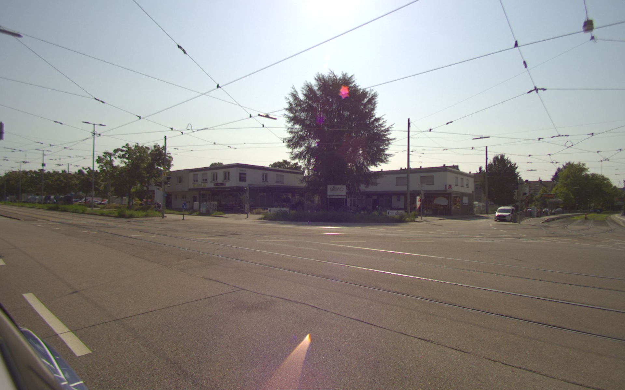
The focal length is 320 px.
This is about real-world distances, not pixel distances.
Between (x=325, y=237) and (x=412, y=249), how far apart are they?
175 inches

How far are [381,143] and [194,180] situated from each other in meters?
32.7

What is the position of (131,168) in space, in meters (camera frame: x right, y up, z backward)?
(-28.72, 4.03, -53.07)

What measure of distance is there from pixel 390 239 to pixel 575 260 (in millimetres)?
6098

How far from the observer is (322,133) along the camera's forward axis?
3815 centimetres

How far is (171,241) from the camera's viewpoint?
11700 millimetres

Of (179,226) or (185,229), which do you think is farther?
(179,226)

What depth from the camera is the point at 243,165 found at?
47.6 meters

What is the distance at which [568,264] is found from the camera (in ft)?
27.1

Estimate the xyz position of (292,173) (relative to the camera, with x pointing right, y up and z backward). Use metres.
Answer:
(-2.56, 3.32, -55.20)

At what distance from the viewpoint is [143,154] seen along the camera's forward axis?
54.1 meters

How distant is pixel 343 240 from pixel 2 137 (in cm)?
2327

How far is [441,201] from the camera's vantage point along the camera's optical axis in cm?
5032

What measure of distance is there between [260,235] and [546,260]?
10252 mm

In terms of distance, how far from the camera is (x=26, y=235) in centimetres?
1279

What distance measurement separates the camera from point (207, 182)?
51815 millimetres

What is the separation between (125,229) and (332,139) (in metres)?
27.4

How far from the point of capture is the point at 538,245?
38.9 ft

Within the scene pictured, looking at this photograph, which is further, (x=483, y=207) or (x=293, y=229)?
(x=483, y=207)

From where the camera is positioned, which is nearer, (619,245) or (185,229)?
(619,245)

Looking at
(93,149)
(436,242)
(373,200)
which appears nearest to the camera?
(436,242)

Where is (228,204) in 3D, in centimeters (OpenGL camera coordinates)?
(-1252, -160, -5126)

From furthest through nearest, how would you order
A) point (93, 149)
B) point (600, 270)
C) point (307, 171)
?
point (307, 171) → point (93, 149) → point (600, 270)
